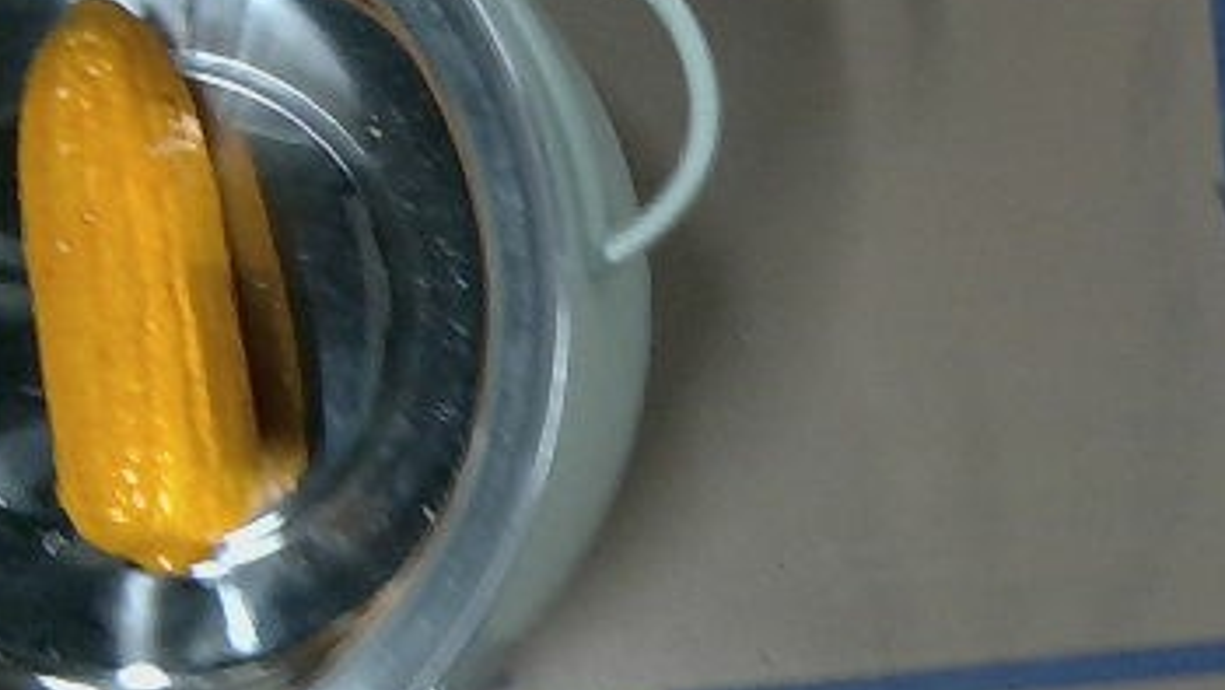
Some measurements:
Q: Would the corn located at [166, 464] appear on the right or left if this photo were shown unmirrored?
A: left
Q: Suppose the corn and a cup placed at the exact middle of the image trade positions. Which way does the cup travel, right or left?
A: left
